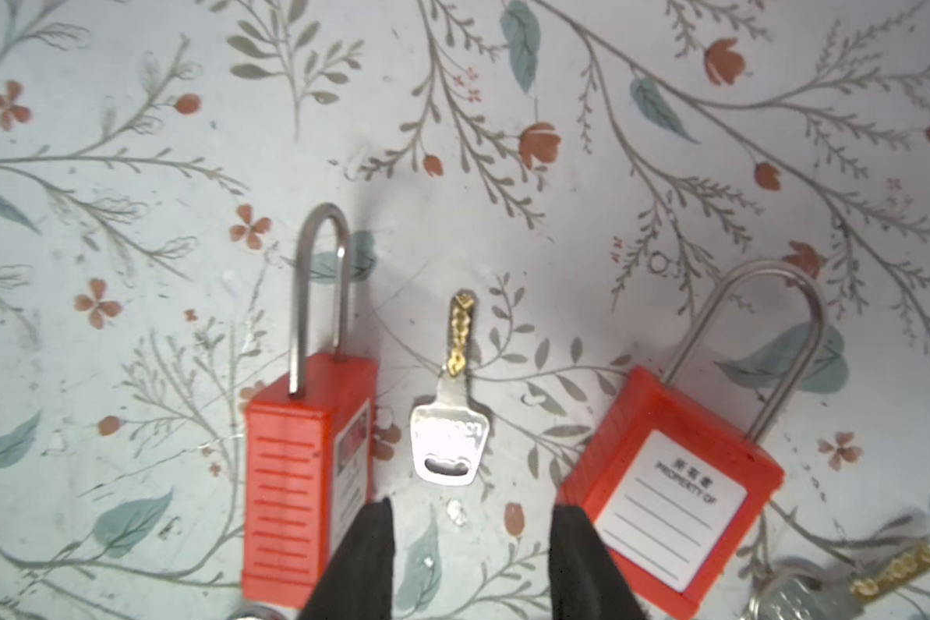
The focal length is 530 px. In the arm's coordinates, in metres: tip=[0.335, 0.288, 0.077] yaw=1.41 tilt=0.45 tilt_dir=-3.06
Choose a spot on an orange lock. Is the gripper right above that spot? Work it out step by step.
Orange lock: at (309, 469)
Spot straight below the gripper: (490, 411)
Offset right in the picture ≈ -0.039 m
Offset up in the picture ≈ -0.002 m
Picture right, in the arm's axes = (cos(yaw), sin(yaw)) = (cos(1.41), sin(1.41)) = (0.160, 0.987)
Picture up, in the arm's axes = (-sin(yaw), cos(yaw)) = (-0.987, 0.160)
Move = offset right · picture right + offset up · picture up = -0.039 · (0.160, 0.987) + (-0.002) · (-0.987, 0.160) = (-0.004, -0.039) m
Goal = tip + move = (0.335, 0.288) + (-0.004, -0.039) = (0.331, 0.249) m
Length of the move = √((-0.004)² + (-0.039)²) = 0.039 m
Lined up (within 0.02 m)? 0.039 ≥ 0.02, so no
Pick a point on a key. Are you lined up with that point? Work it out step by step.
Key: at (449, 426)
Spot straight below the gripper: (490, 411)
Offset right in the picture ≈ -0.012 m
Offset up in the picture ≈ -0.005 m
Picture right, in the arm's axes = (cos(yaw), sin(yaw)) = (cos(1.41), sin(1.41)) = (0.160, 0.987)
Picture up, in the arm's axes = (-sin(yaw), cos(yaw)) = (-0.987, 0.160)
Move = offset right · picture right + offset up · picture up = -0.012 · (0.160, 0.987) + (-0.005) · (-0.987, 0.160) = (0.003, -0.013) m
Goal = tip + move = (0.335, 0.288) + (0.003, -0.013) = (0.338, 0.275) m
Length of the move = √(0.003² + (-0.013)²) = 0.013 m
Lined up (within 0.02 m)? 0.013 < 0.02, so yes
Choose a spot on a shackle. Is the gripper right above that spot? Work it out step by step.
Shackle: at (761, 267)
Spot straight below the gripper: (490, 411)
Offset right in the picture ≈ 0.071 m
Offset up in the picture ≈ 0.041 m
Picture right, in the arm's axes = (cos(yaw), sin(yaw)) = (cos(1.41), sin(1.41)) = (0.160, 0.987)
Picture up, in the arm's axes = (-sin(yaw), cos(yaw)) = (-0.987, 0.160)
Move = offset right · picture right + offset up · picture up = 0.071 · (0.160, 0.987) + 0.041 · (-0.987, 0.160) = (-0.029, 0.077) m
Goal = tip + move = (0.335, 0.288) + (-0.029, 0.077) = (0.306, 0.365) m
Length of the move = √((-0.029)² + 0.077²) = 0.082 m
Lined up (within 0.02 m)? 0.082 ≥ 0.02, so no
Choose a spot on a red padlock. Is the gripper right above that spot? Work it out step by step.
Red padlock: at (673, 481)
Spot straight below the gripper: (490, 411)
Offset right in the picture ≈ 0.047 m
Offset up in the picture ≈ -0.009 m
Picture right, in the arm's axes = (cos(yaw), sin(yaw)) = (cos(1.41), sin(1.41)) = (0.160, 0.987)
Picture up, in the arm's axes = (-sin(yaw), cos(yaw)) = (-0.987, 0.160)
Move = offset right · picture right + offset up · picture up = 0.047 · (0.160, 0.987) + (-0.009) · (-0.987, 0.160) = (0.016, 0.045) m
Goal = tip + move = (0.335, 0.288) + (0.016, 0.045) = (0.351, 0.333) m
Length of the move = √(0.016² + 0.045²) = 0.048 m
Lined up (within 0.02 m)? 0.048 ≥ 0.02, so no
